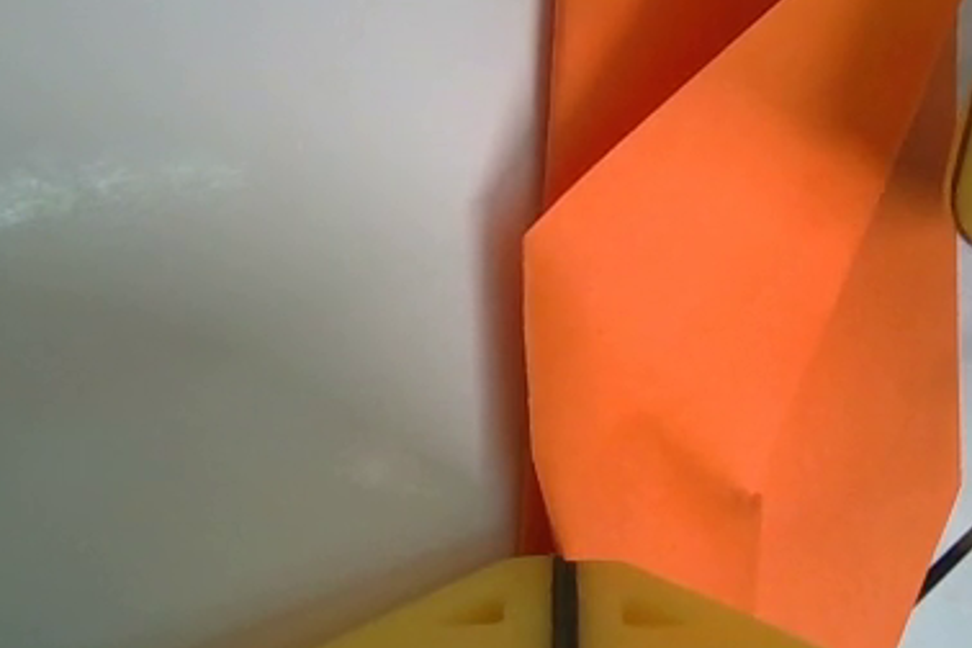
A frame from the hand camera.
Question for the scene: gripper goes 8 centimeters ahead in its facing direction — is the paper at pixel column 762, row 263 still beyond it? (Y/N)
N
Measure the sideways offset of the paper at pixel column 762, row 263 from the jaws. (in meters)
The lateral shift required before the jaws line up with the paper at pixel column 762, row 263 is 0.023 meters right.
